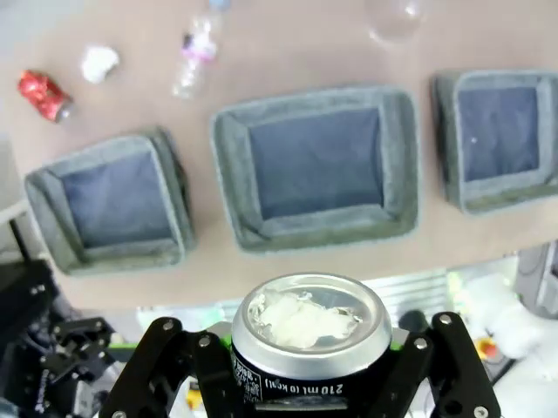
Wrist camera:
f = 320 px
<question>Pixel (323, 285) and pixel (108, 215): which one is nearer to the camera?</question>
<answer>pixel (323, 285)</answer>
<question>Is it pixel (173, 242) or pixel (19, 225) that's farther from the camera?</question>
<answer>pixel (19, 225)</answer>
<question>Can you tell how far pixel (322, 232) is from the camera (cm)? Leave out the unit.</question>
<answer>53.1</answer>
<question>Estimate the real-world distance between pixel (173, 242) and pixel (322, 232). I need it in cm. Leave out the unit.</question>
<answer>26.1</answer>
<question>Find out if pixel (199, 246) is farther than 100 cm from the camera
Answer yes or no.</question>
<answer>No.</answer>
